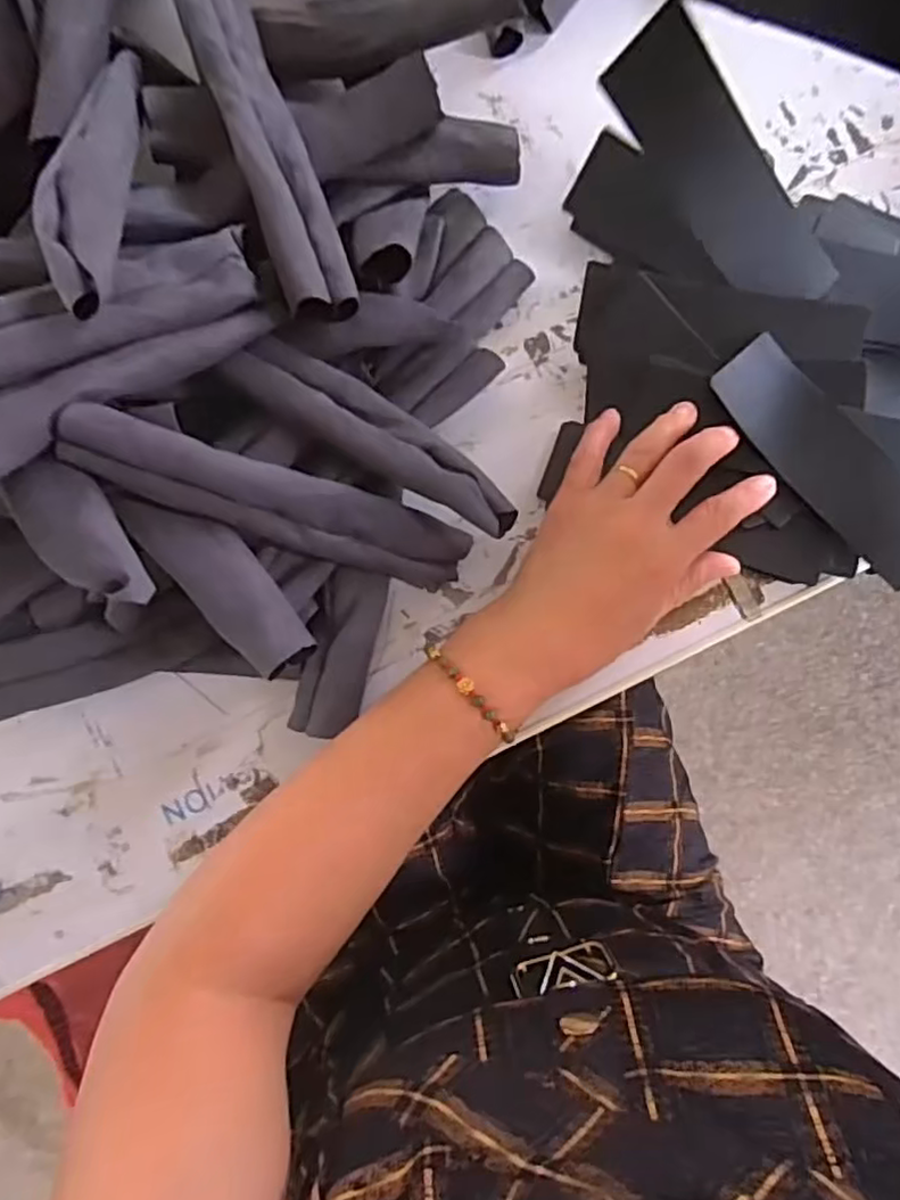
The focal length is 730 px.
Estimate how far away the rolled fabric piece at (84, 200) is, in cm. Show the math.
Edges: (123, 51), (72, 313)
Real span ~ 12.0 cm
Span in the image = sqrt((123 - 72)**2 + (313 - 51)**2) = 267 px
Depth = focal length * real span / span in the image = 730 * 12.0 / 267 = 32.8 cm
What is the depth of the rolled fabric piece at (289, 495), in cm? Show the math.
Edges: (55, 431), (460, 561)
Real span ~ 20.4 cm
Span in the image = sqrt((460 - 55)**2 + (561 - 431)**2) = 425 px
Depth = focal length * real span / span in the image = 730 * 20.4 / 425 = 35.0 cm
